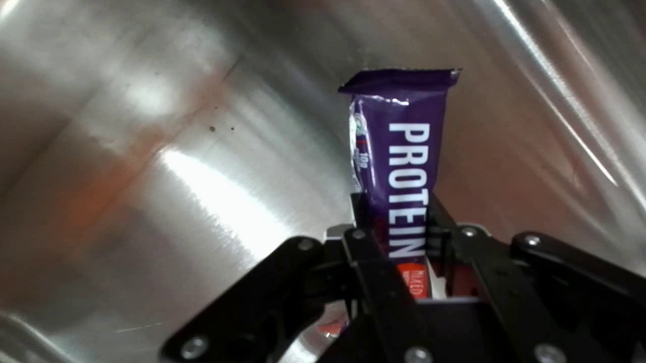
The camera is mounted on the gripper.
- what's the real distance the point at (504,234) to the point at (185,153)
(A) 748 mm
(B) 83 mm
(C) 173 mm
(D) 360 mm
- C
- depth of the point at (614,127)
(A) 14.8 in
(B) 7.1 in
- B
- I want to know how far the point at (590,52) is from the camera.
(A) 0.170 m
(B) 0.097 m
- A
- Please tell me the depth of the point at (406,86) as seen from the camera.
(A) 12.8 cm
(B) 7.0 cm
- A
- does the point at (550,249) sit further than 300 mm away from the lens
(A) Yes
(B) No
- B
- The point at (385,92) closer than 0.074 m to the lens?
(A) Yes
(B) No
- B
